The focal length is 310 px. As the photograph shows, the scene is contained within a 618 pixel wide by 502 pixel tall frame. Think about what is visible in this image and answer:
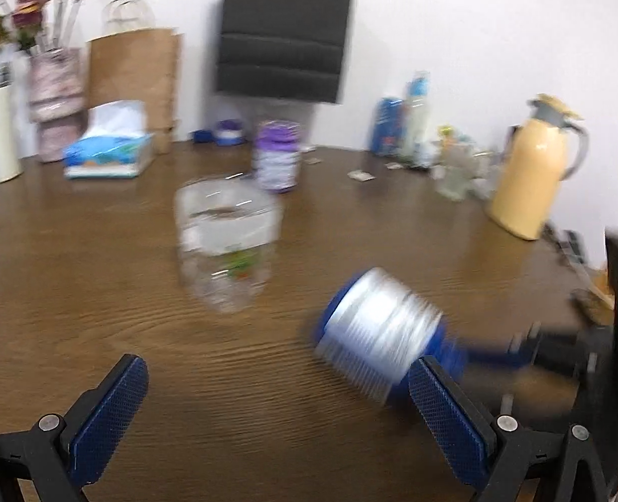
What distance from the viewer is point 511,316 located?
31.3 cm

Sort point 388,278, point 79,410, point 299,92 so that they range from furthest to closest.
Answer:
point 299,92 → point 388,278 → point 79,410

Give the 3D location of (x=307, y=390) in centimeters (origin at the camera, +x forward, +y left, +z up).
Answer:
(19.5, -0.1, -9.4)

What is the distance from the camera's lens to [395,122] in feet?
2.44

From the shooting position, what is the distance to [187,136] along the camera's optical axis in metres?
0.64

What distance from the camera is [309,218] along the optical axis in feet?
1.33

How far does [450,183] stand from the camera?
0.61 metres

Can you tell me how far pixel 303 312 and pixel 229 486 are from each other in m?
0.15

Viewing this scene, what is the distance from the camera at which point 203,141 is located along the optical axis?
63.6 cm

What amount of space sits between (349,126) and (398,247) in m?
0.50

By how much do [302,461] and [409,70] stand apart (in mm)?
882

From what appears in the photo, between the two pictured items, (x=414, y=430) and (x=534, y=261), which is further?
(x=534, y=261)

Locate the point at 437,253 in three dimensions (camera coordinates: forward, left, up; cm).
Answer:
(39.9, -17.6, -0.2)

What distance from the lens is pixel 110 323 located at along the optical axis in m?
0.20

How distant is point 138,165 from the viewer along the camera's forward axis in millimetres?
429

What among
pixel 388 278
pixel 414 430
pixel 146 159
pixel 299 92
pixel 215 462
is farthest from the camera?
pixel 299 92

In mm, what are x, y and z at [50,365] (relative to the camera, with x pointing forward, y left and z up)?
(150, 181, -80)

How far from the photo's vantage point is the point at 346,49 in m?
0.52

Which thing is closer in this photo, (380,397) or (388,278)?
(380,397)

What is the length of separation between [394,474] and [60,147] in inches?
28.47

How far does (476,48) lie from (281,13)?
2.167ft

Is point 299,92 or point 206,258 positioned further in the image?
point 299,92

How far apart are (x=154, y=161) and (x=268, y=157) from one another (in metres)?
0.24
